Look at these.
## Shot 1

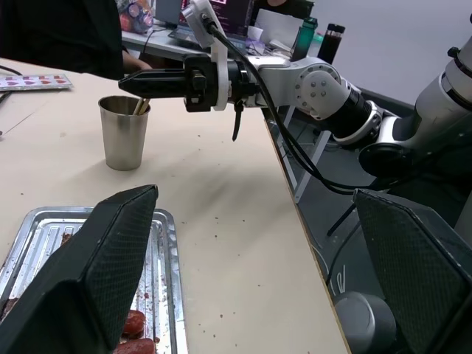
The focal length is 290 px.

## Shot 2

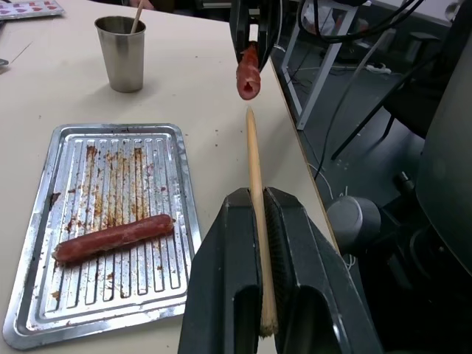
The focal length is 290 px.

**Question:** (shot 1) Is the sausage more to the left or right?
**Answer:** left

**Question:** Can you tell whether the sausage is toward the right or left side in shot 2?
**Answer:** left

